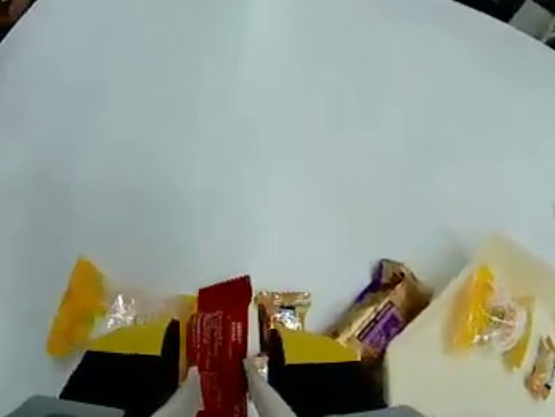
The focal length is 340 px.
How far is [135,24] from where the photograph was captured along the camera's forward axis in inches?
10.75

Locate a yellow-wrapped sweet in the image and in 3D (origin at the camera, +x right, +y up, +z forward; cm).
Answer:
(483, 316), at (12.6, -6.7, 16.9)

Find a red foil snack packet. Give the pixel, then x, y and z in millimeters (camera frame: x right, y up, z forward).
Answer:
(220, 388), at (-20, -74, 123)

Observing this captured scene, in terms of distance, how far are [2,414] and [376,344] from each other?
0.641ft

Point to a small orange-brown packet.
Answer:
(542, 364)

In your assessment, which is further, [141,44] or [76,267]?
[141,44]

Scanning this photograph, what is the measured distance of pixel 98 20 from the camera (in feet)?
0.89

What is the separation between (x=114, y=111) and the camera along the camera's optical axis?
8.47 inches

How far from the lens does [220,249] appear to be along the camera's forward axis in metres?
0.18

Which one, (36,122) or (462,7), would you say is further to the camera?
(462,7)

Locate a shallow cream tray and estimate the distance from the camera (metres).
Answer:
(440, 388), 0.159 metres

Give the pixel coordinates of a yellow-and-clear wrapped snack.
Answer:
(95, 308)

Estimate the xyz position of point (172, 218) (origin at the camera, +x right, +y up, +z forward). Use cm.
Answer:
(-5.9, -0.7, 18.5)

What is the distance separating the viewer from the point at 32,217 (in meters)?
0.16

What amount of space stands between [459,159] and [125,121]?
270mm

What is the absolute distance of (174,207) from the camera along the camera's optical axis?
0.19m

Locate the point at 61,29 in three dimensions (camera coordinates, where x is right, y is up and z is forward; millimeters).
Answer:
(-214, 179, 255)

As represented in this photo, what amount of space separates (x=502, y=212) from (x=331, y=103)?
17.6 cm

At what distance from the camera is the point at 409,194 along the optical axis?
23.0 cm

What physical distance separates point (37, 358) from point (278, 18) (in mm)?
360

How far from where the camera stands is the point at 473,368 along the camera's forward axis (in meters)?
0.17
